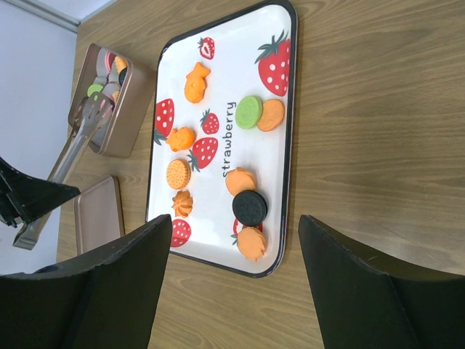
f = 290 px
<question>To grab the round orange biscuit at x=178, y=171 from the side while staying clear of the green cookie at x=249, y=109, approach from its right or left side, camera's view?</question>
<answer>Left.</answer>
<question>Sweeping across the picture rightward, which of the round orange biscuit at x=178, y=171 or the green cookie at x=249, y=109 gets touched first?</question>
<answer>The round orange biscuit.</answer>
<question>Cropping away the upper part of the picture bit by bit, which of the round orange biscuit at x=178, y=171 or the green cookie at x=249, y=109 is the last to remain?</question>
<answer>The round orange biscuit.</answer>
